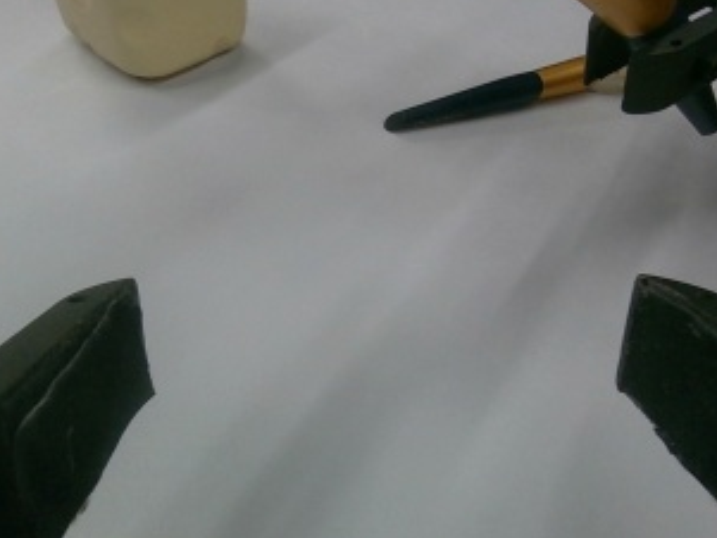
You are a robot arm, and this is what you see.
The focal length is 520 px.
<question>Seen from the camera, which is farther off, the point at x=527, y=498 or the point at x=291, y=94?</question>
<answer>point at x=291, y=94</answer>
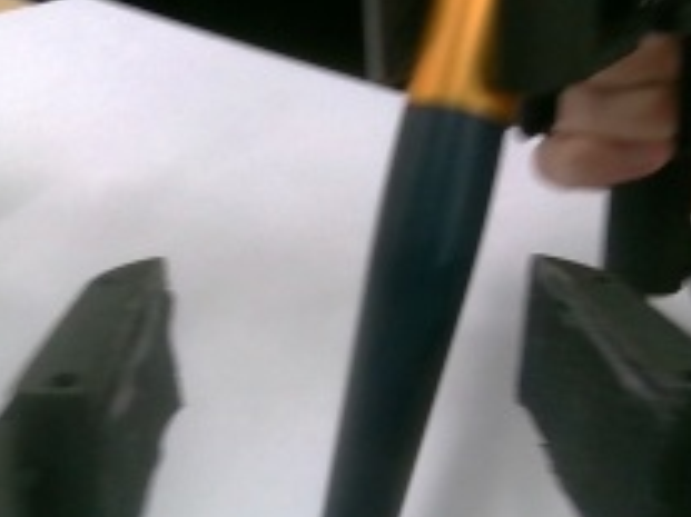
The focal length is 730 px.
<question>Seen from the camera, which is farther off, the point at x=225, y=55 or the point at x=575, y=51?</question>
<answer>point at x=225, y=55</answer>
